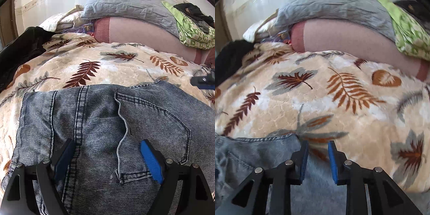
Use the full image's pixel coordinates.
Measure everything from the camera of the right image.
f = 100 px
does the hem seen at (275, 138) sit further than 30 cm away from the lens No.
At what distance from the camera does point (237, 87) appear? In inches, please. It's about 9.8 in away.
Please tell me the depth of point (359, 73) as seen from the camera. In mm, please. Close to 277 mm.
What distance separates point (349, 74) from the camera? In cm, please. Approximately 27.1 cm.
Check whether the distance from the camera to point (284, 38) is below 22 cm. No.
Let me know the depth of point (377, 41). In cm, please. Close to 32.9 cm.
